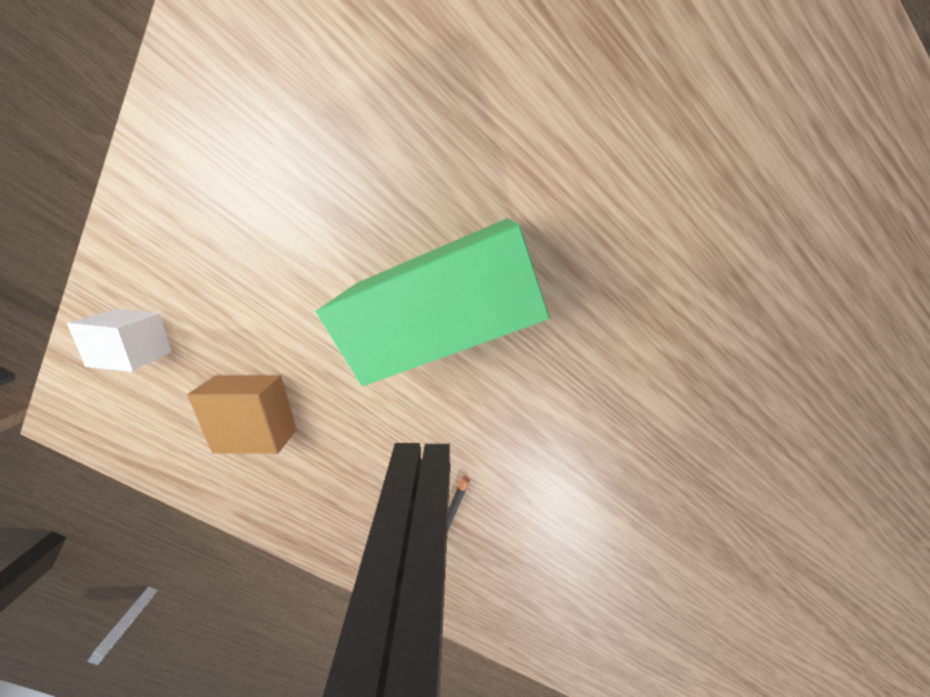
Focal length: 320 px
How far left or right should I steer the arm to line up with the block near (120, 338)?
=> 9 inches to the left
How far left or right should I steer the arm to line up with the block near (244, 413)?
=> 7 inches to the left
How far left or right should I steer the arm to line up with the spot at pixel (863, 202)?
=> 11 inches to the right
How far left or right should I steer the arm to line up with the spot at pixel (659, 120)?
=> 5 inches to the right
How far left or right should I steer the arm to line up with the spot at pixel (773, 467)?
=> 12 inches to the right
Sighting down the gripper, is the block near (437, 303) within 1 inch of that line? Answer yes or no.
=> yes
